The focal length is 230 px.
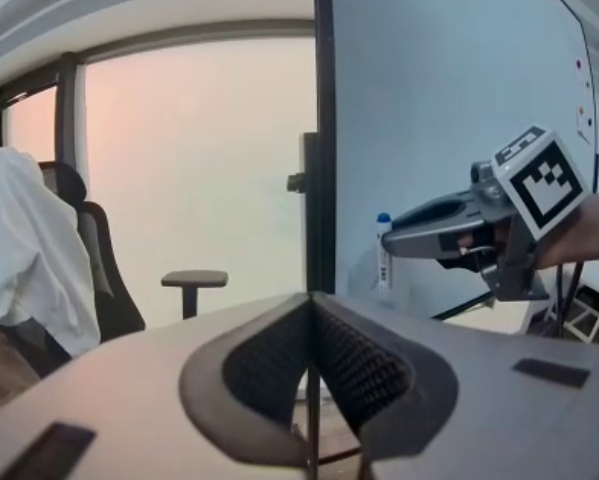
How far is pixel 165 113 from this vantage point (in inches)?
36.34

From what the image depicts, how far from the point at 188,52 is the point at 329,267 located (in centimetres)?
121.8

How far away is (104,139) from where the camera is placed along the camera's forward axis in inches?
36.64

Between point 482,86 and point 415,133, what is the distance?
19.1cm

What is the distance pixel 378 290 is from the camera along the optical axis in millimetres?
277

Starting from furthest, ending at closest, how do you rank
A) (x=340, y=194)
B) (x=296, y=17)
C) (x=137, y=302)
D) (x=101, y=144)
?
(x=137, y=302) > (x=101, y=144) > (x=296, y=17) > (x=340, y=194)

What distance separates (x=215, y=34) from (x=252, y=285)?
1.301 m

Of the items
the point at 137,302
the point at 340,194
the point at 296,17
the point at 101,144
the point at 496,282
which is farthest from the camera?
the point at 137,302

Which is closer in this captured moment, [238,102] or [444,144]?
[444,144]

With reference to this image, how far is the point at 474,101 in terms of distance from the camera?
276 millimetres

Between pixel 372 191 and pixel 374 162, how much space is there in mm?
38

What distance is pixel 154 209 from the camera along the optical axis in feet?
3.551

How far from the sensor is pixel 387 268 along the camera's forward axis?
0.839 ft

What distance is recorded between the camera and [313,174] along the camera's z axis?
0.248 meters

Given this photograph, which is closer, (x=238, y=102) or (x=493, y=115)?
(x=493, y=115)

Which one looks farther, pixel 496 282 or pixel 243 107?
pixel 243 107

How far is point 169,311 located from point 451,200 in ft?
4.850

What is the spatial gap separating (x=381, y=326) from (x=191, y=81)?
124.6 cm

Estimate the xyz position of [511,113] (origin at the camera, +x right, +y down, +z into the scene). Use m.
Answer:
(0.420, -0.221, 0.305)

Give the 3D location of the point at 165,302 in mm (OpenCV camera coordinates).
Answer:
(-765, 389, 1258)

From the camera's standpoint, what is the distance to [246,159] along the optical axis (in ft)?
3.401

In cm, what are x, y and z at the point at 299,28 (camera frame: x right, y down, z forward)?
(-0.4, -97.8, 78.5)

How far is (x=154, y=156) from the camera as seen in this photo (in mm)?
992
